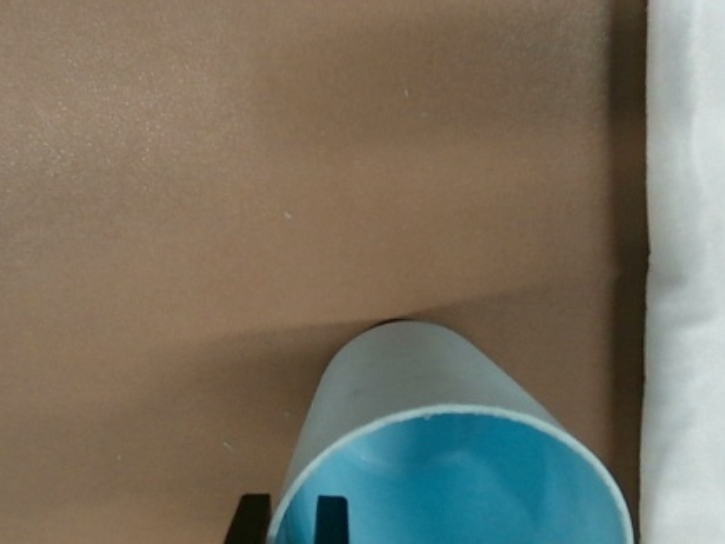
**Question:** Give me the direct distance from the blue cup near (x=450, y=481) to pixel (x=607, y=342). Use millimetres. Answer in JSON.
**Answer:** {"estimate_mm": 66}

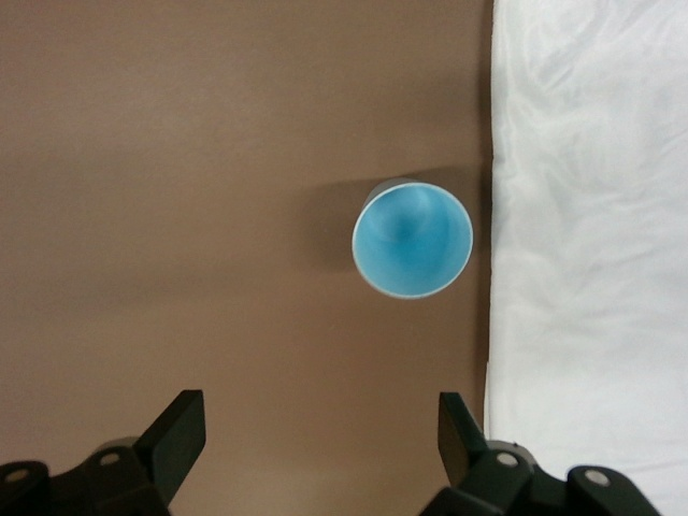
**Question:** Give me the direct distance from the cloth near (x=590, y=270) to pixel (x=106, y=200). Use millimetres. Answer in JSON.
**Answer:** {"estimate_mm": 409}

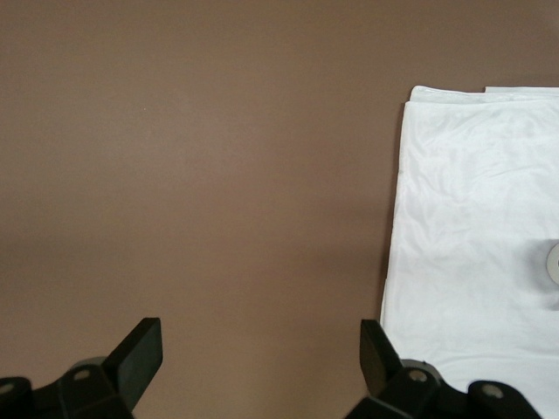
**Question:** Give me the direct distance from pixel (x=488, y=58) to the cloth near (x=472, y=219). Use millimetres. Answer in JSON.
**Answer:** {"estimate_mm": 270}

